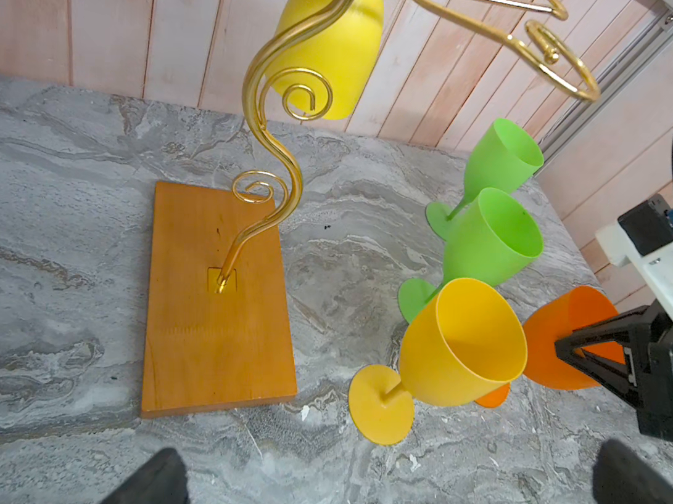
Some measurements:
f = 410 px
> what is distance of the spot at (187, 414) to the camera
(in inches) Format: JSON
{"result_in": 13.9}
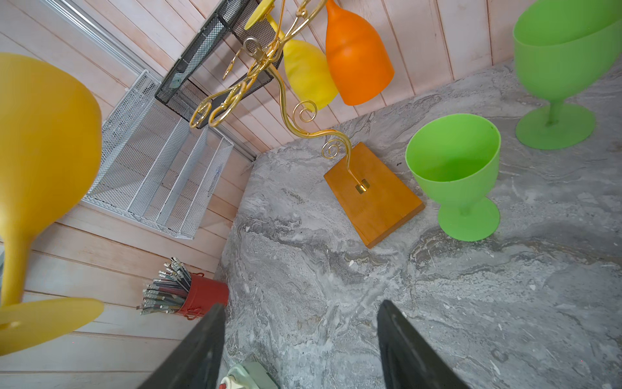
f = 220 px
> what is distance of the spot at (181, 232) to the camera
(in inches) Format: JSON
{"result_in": 23.9}
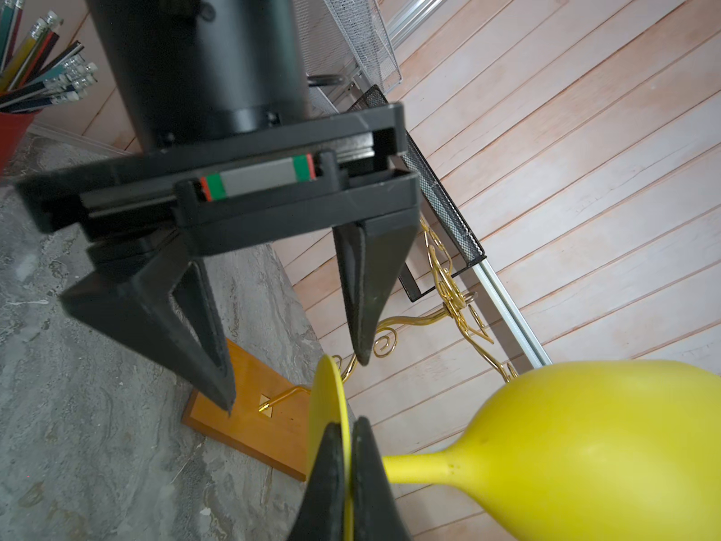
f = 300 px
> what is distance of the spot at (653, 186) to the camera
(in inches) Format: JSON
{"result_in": 21.0}
